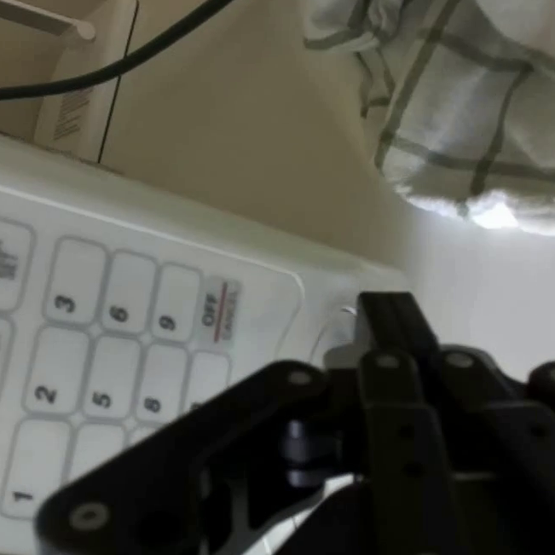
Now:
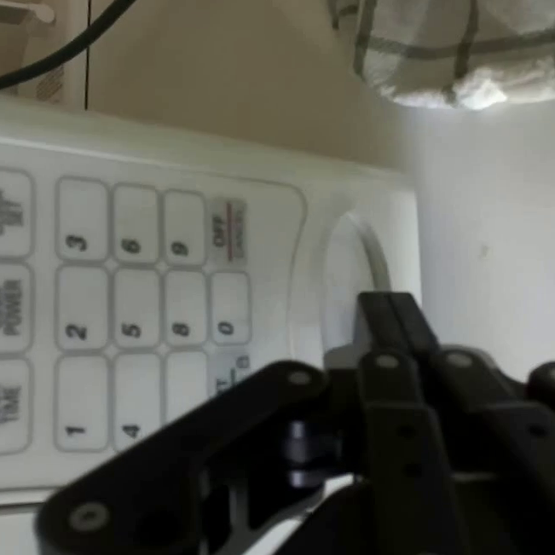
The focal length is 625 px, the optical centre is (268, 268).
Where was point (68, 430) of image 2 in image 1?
[16, 495]
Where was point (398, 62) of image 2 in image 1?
[418, 164]
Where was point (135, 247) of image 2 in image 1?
[122, 316]
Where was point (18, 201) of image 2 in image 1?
[15, 254]
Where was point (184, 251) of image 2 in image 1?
[171, 325]
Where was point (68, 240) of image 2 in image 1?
[57, 300]
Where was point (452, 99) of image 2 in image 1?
[464, 213]
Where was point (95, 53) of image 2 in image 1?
[126, 83]
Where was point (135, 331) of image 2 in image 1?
[105, 401]
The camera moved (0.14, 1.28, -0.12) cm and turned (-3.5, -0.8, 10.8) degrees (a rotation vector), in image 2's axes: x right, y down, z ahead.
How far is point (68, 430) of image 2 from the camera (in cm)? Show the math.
Same point in image 1: (16, 495)
Lens distortion: small
Without the rotation = (16, 495) rotated by (3.5, 0.8, -10.8) degrees = (74, 493)
Parallax in y = 493 - 430 = 63 px
Pixels from centre = 493 - 268 = 225 px
Depth = (focal length * move down - pixels from centre * move ahead) / parallax = (625 * 1.28 - 225 * (-0.12)) / 63 = (800 - (-27)) / 63 = 827 / 63 = 13.1 cm
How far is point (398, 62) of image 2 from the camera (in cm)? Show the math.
Same point in image 1: (418, 164)
Lens distortion: small
Without the rotation = (418, 164) rotated by (3.5, 0.8, -10.8) degrees = (403, 96)
Parallax in y = 96 - 62 = 34 px
Pixels from centre = 96 - 268 = -172 px
Depth = (focal length * move down - pixels from centre * move ahead) / parallax = (625 * 1.28 - (-172) * (-0.12)) / 34 = (800 - 20.64) / 34 = 779.36 / 34 = 22.9 cm
